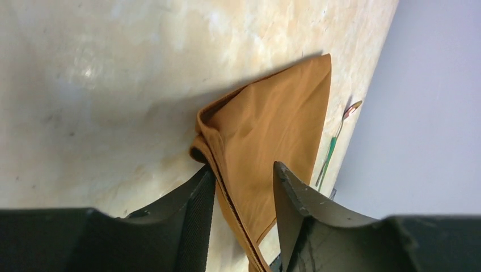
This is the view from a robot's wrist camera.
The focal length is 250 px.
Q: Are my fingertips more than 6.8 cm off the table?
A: No
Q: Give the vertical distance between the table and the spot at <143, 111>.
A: It's 0.0 cm up.
